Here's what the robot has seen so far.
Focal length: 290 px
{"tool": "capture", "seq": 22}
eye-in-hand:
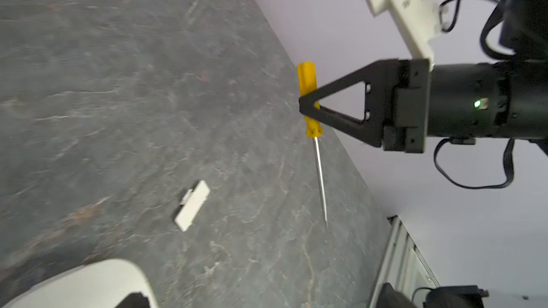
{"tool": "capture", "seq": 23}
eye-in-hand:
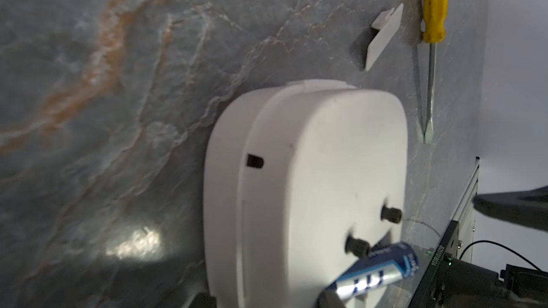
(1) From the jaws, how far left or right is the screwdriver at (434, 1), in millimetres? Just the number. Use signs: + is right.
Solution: 135
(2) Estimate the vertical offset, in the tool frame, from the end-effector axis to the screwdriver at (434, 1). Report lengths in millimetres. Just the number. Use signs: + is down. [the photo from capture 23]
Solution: -79
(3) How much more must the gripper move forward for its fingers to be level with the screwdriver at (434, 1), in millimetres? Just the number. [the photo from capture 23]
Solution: 184
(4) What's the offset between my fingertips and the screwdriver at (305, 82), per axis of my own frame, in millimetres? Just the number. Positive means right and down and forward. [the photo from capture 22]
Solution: (39, -21, 178)
